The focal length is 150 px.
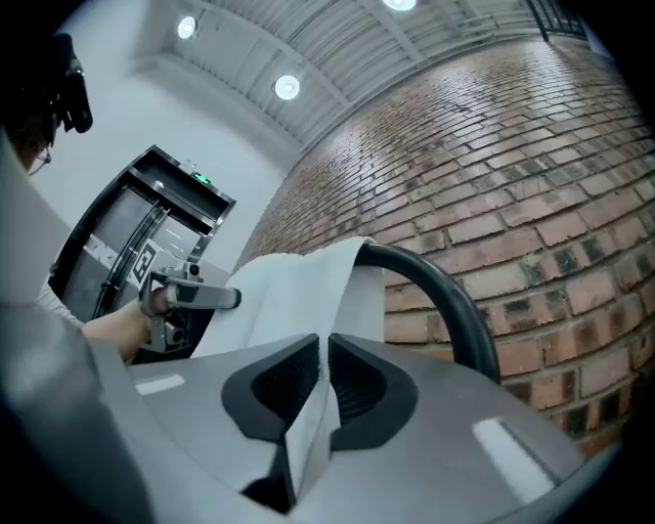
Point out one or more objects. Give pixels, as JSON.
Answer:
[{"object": "cloth", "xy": [298, 281]}]

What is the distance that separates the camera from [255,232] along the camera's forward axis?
7.411 feet

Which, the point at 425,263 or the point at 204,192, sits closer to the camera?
the point at 425,263

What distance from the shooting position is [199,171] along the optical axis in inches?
82.30

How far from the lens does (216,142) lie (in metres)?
2.38

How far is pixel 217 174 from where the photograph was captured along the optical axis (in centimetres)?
234.6

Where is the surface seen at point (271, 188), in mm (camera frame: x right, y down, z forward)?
(-1239, -1584, 3190)

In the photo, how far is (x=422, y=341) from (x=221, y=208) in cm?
314.8

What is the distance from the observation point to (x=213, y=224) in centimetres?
217.5

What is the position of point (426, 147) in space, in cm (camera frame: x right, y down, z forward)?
(38.1, -42.9, 45.8)

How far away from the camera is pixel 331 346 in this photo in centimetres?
9.7

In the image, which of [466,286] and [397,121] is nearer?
[466,286]

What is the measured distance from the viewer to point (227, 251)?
2277 mm

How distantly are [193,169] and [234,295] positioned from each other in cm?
334.0

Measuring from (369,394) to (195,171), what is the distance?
3.46 meters

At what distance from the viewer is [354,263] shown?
0.456 ft

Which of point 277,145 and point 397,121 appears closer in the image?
point 397,121

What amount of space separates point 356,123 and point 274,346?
2268 mm
